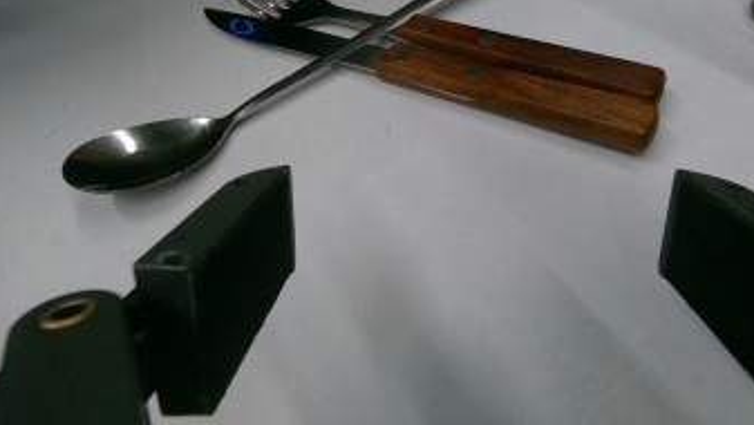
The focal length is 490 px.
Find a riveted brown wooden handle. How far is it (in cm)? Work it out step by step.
Location: (547, 61)
Edges: (399, 27), (664, 86)
Apparent size = sqrt((664 - 399)^2 + (86 - 27)^2) = 271 px
Actual size ≈ 9.7 cm
Depth = focal length * actual size / apparent size = 490 * 9.7 / 271 = 17.5 cm
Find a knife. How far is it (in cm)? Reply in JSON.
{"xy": [609, 117], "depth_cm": 14.7}
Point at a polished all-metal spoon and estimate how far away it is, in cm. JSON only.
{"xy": [151, 150], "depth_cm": 16.7}
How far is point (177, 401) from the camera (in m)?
0.063
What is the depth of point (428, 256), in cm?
13.6
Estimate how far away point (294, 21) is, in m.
0.215
